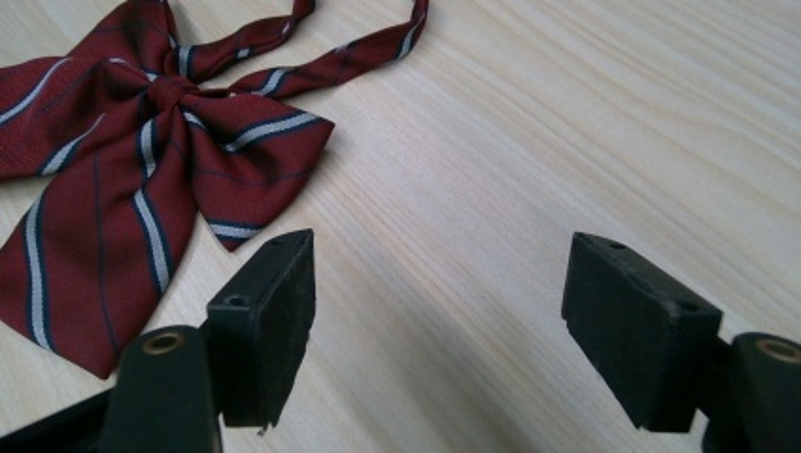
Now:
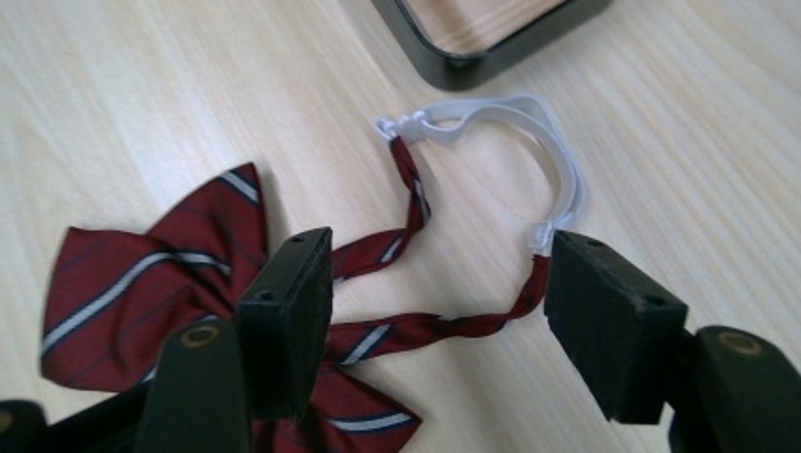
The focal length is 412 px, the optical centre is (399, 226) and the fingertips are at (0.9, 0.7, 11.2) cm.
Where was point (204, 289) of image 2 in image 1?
[117, 67]
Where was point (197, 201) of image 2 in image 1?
[109, 20]
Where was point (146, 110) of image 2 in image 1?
out of view
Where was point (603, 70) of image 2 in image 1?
out of view
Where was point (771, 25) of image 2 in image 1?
out of view
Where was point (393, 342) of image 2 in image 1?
[302, 78]
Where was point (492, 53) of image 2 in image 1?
out of view
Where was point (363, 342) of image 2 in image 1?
[269, 79]
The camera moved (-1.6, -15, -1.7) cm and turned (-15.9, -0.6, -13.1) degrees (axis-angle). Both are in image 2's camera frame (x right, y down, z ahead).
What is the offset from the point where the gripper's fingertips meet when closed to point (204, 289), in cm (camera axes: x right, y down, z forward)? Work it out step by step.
Match in image 1: (117, 67)
Lens distortion: small
Without the rotation = (117, 67) rotated by (15.9, 0.6, 13.1) degrees = (135, -158)
Disparity in y = -158 − 289 = -447 px
Pixels from centre = -158 − 226 = -384 px
Depth = (focal length × move down − pixels from centre × move ahead) ÷ disparity = (412 × (-15) − (-384) × (-1.7)) ÷ (-447) = (-6180 − 652.8) ÷ (-447) = -6832.8 ÷ (-447) = 15.3 cm
Right of the camera = (x − centre x) × depth ÷ focal length = (204 − 399) × 15.3 ÷ 412 = -7.2 cm
Down from the camera = (y − centre y) × depth ÷ focal length = (289 − 226) × 15.3 ÷ 412 = 2.3 cm
From the fingertips = (right, down, depth) − fingertips = (-7.2, 2.3, 15.3) − (0.9, 0.7, 11.2) = (-8.1, 1.6, 4.1) cm
Would closing now pinch that exact spot? no
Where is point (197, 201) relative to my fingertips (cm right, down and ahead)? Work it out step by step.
Match in image 1: (109, 20)
Lens distortion: small
Without the rotation = (109, 20) rotated by (15.9, 0.6, 13.1) degrees = (128, -230)
Disparity in y = -230 − 201 = -431 px
Pixels from centre = -230 − 226 = -456 px
Depth = (focal length × move down − pixels from centre × move ahead) ÷ disparity = (412 × (-15) − (-456) × (-1.7)) ÷ (-431) = (-6180 − 775.2) ÷ (-431) = -6955.2 ÷ (-431) = 16.1 cm
Right of the camera = (x − centre x) × depth ÷ focal length = (197 − 399) × 16.1 ÷ 412 = -7.9 cm
Down from the camera = (y − centre y) × depth ÷ focal length = (201 − 226) × 16.1 ÷ 412 = -1.0 cm
From the fingertips = (right, down, depth) − fingertips = (-7.9, -1.0, 16.1) − (0.9, 0.7, 11.2) = (-8.8, -1.7, 4.9) cm
Would closing now pinch that exact spot? no
